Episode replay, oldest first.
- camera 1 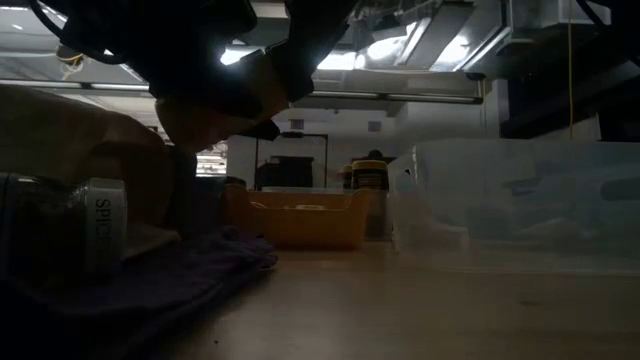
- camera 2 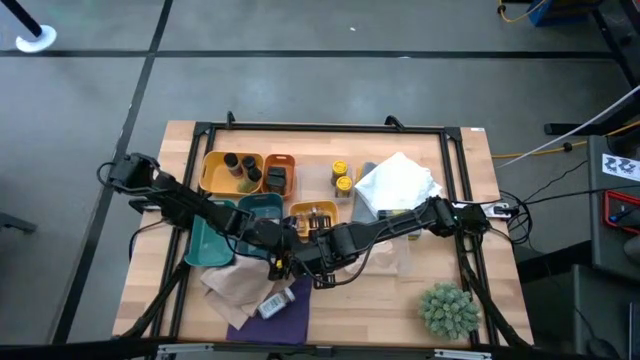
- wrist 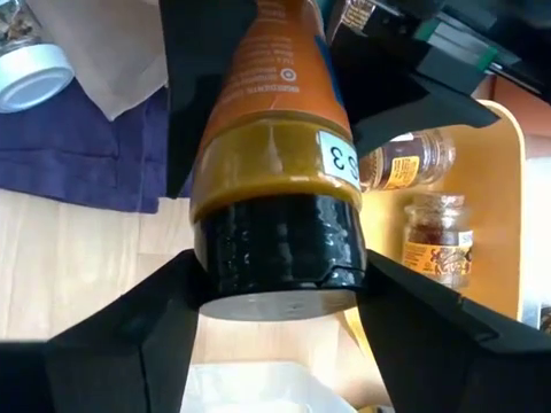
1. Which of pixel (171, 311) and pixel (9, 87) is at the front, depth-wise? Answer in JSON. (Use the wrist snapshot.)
{"value": "pixel (171, 311)"}
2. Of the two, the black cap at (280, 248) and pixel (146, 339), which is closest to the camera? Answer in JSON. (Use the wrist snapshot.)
{"value": "pixel (146, 339)"}
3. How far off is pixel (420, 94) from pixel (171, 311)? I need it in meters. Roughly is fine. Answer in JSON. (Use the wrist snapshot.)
{"value_m": 0.08}
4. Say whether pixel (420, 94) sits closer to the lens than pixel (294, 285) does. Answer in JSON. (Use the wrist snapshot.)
{"value": false}
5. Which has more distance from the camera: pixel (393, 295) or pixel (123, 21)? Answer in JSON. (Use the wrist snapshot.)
{"value": "pixel (123, 21)"}
